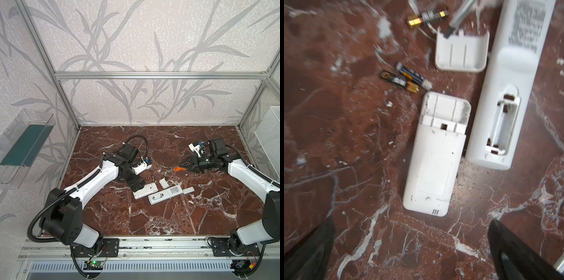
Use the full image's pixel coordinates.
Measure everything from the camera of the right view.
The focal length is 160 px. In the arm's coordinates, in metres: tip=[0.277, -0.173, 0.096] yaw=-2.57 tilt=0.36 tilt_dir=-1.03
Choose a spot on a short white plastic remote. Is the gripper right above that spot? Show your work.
Short white plastic remote: pixel (432, 169)
Where the gripper would land: (407, 179)
Offset right in the image ≈ 0.027 m
Offset up in the image ≈ 0.011 m
Image right, in the arm's axes = (cos(yaw), sin(yaw)) = (cos(-2.57), sin(-2.57)) = (-0.841, -0.541)
Image up, in the arm's axes = (-sin(yaw), cos(yaw)) = (0.541, -0.841)
Move = offset right × image right + offset up × image up = 0.027 × (-0.841, -0.541) + 0.011 × (0.541, -0.841) = (-0.017, -0.024) m
Goal = tip + move = (0.277, -0.173) + (-0.017, -0.024) = (0.260, -0.197) m
Distance to move = √((-0.017)² + (-0.024)²) = 0.029 m
Lined up (within 0.02 m)? 0.029 ≥ 0.02, so no
